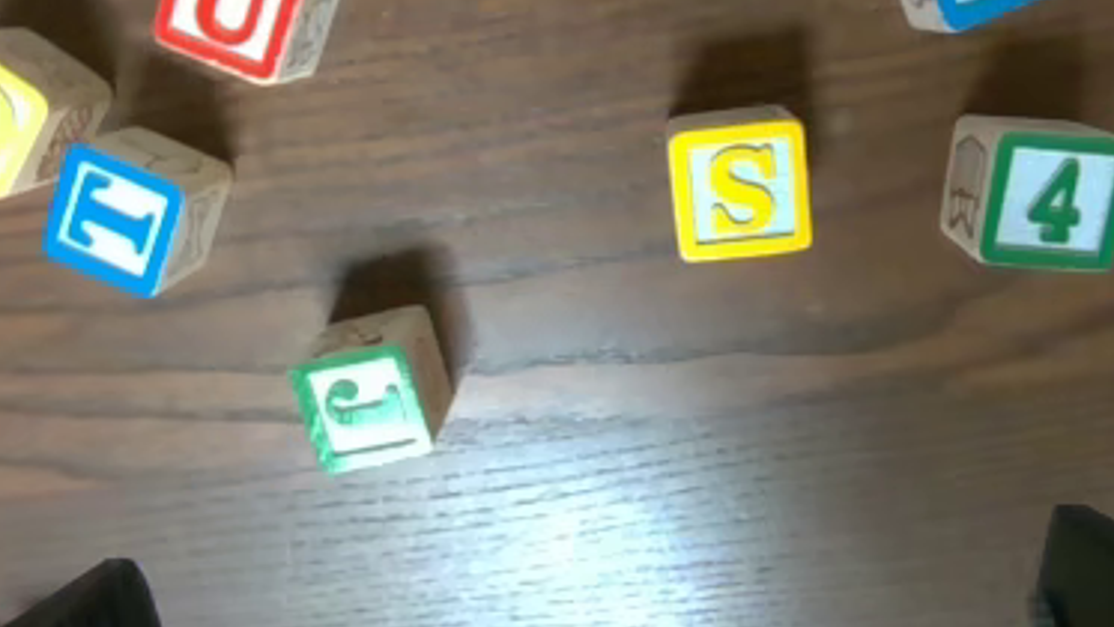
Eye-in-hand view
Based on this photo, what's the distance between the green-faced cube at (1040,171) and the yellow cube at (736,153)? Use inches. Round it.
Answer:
3
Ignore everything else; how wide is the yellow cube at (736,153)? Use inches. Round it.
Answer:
1
